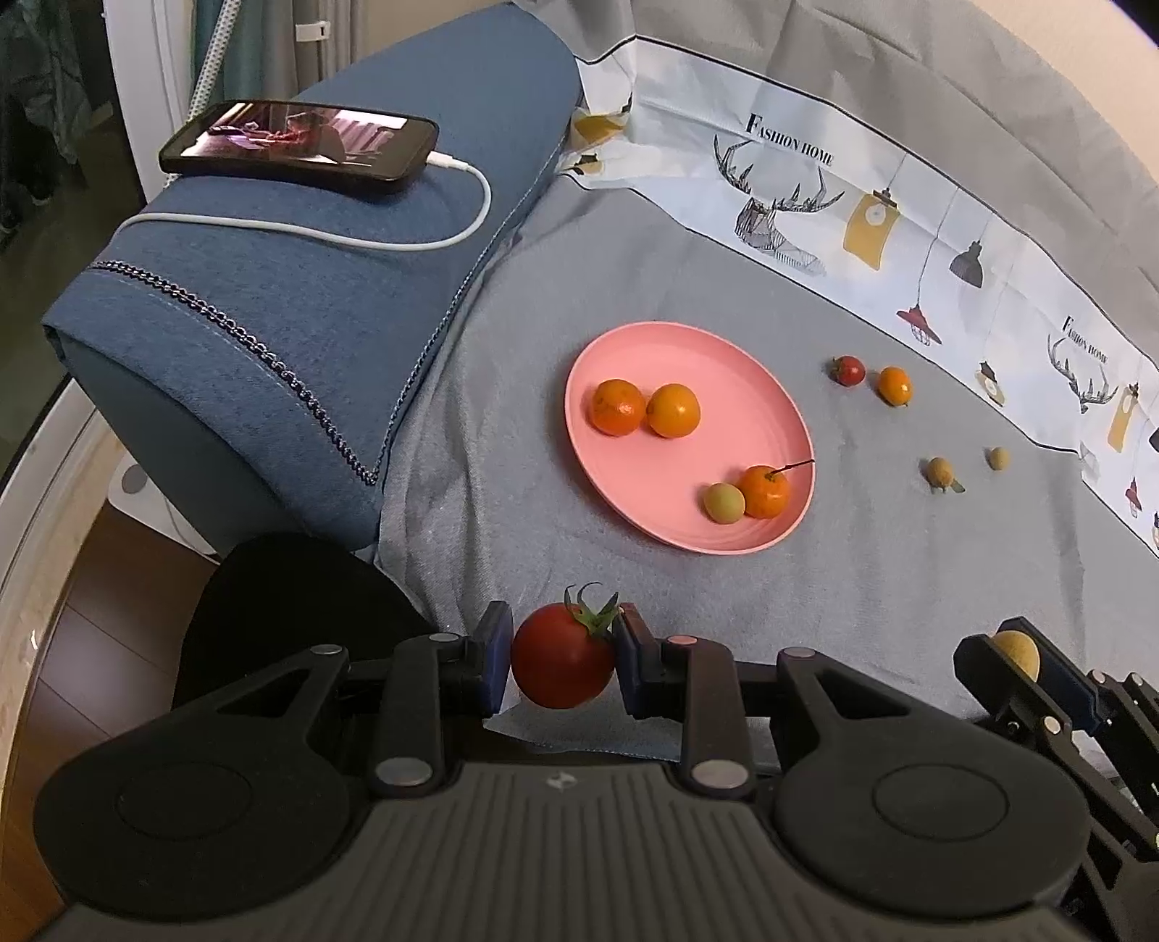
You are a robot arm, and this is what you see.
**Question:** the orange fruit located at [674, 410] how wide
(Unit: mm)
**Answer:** around 38 mm

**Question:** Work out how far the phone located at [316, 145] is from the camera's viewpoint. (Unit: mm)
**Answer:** around 228 mm

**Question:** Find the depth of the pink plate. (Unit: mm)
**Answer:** around 371 mm

